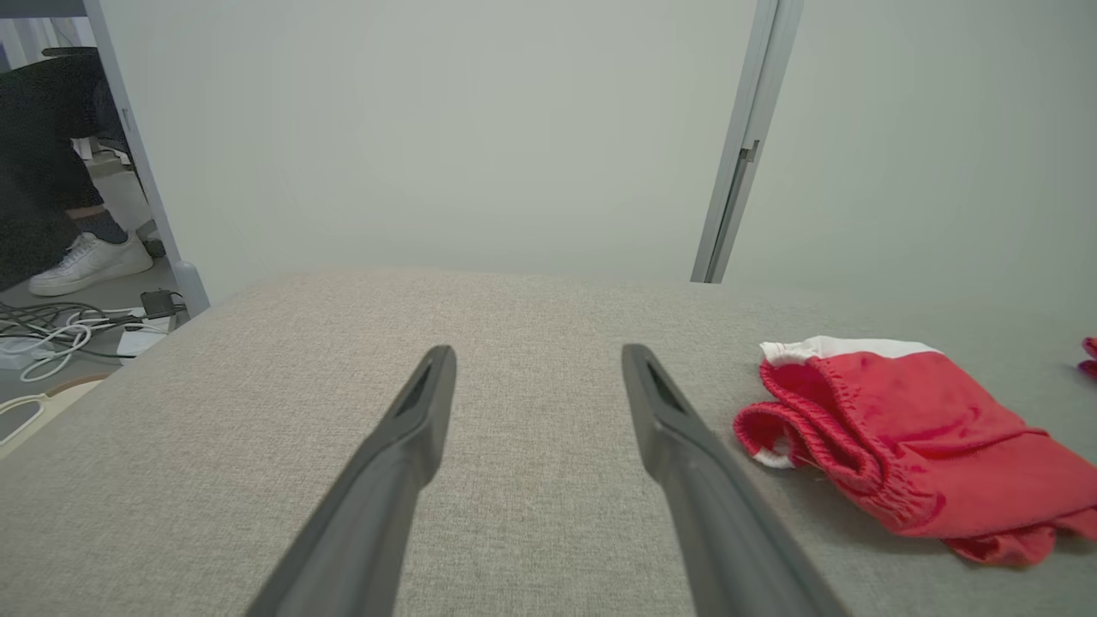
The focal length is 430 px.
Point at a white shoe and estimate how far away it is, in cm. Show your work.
Position in the image: (91, 260)
Endpoints: (79, 236), (93, 285)
Span in the image = sqrt((93 - 79)^2 + (285 - 236)^2) = 51 px
Actual span ≈ 13.8 cm
Depth = focal length * actual span / span in the image = 430 * 13.8 / 51 = 116.4 cm
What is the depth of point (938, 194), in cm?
69.9
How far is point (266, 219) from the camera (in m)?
0.718
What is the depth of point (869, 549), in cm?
20.0
